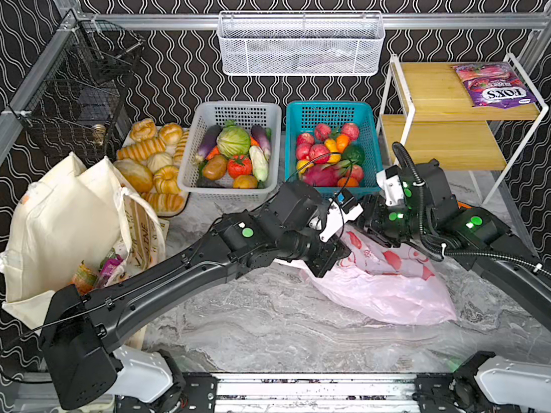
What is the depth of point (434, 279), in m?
0.746
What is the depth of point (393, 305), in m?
0.717
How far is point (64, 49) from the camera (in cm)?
85.5
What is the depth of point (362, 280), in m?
0.684
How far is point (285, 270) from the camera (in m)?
0.936
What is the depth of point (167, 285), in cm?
45.9
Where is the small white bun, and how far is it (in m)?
(156, 161), 1.097 m
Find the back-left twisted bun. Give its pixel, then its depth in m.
(142, 129), 1.185 m
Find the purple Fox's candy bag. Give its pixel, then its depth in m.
(491, 84), 0.820 m
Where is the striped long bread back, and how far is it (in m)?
(138, 151), 1.131 m
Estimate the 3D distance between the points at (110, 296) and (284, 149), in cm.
67.7
